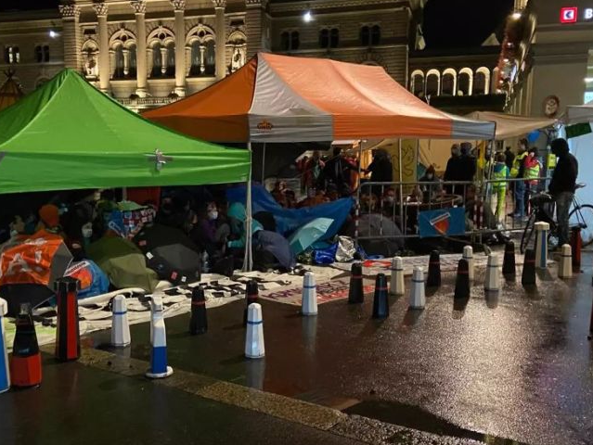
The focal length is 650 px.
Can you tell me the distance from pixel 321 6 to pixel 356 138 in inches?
1999

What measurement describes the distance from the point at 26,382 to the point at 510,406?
4.01 m

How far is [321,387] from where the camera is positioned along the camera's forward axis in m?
5.70

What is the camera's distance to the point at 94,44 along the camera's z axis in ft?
209

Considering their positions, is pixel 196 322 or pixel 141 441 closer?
pixel 141 441

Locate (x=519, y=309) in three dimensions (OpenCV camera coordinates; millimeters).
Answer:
(2899, 1137, 8694)

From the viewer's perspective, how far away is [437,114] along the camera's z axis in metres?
13.5

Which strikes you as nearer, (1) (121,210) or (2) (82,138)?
(2) (82,138)

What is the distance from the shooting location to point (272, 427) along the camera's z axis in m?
4.75

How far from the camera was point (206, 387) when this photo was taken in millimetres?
5518

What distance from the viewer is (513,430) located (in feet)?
15.9

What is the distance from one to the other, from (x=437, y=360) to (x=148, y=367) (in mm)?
2815

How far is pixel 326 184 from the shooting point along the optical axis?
15.5 m

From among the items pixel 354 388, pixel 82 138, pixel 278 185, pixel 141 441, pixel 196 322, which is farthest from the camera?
pixel 278 185

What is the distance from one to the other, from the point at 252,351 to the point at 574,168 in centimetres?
909

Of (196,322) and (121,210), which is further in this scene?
(121,210)

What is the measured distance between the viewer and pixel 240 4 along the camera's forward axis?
60191mm

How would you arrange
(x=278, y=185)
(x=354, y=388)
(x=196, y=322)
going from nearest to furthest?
(x=354, y=388) → (x=196, y=322) → (x=278, y=185)

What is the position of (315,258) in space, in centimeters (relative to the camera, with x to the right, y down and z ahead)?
(35, 66, 1202)

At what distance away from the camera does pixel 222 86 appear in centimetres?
1311

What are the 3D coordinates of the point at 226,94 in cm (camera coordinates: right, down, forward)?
(-135, -248, 1270)

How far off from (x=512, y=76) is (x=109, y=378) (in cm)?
2956

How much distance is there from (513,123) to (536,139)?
8.51 ft
